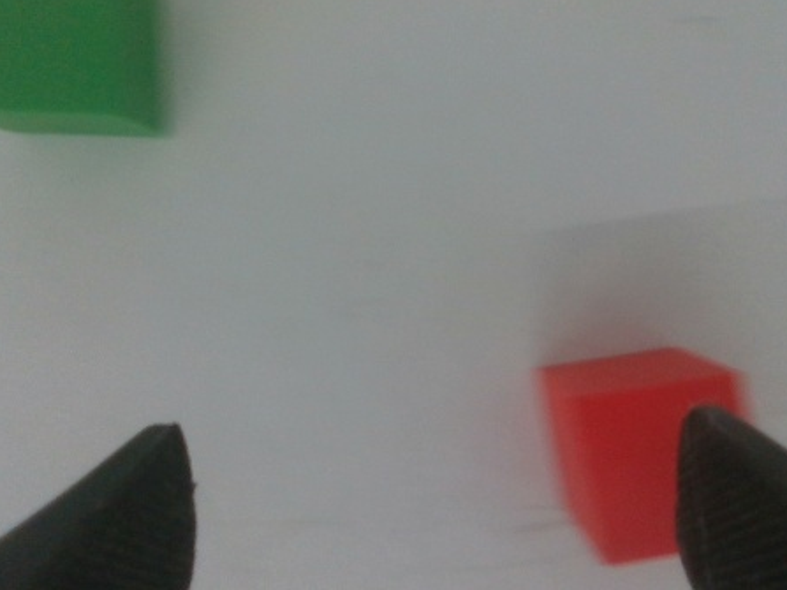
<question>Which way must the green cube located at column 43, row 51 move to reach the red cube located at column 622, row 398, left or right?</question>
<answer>right</answer>
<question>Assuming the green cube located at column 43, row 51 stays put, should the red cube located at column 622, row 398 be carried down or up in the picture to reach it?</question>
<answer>up</answer>
